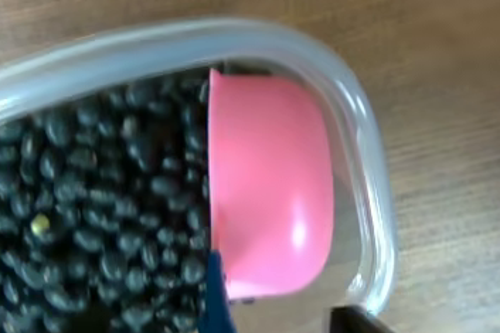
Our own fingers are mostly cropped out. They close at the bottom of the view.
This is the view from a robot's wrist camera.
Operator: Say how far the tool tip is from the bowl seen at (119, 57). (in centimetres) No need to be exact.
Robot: 7 centimetres from the fingertips.
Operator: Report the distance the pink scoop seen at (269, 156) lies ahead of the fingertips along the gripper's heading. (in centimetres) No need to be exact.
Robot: Around 5 centimetres forward.
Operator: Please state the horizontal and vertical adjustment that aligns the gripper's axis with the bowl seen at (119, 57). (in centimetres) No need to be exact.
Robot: The gripper should go 3 centimetres left and 4 centimetres up.
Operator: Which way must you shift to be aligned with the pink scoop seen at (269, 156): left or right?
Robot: I'd say right.
